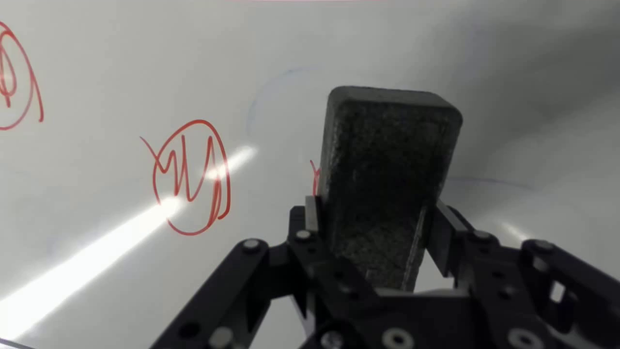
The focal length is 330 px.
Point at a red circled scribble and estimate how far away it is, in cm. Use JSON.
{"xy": [181, 177], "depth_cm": 25.3}
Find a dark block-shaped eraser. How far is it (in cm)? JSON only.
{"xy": [390, 132], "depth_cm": 13.4}
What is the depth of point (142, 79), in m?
0.237
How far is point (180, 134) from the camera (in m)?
0.245
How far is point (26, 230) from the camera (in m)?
0.284
